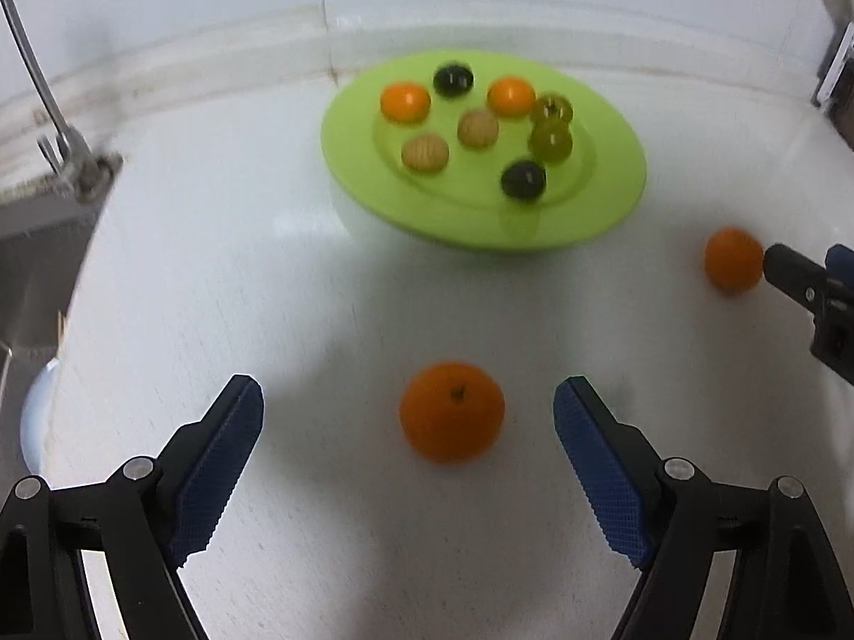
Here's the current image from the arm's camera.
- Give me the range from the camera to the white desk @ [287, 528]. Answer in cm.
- 15 centimeters
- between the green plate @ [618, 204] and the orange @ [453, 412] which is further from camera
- The green plate
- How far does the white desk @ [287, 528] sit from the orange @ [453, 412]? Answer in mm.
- 84 millimeters
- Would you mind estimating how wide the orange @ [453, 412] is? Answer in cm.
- 4 centimeters
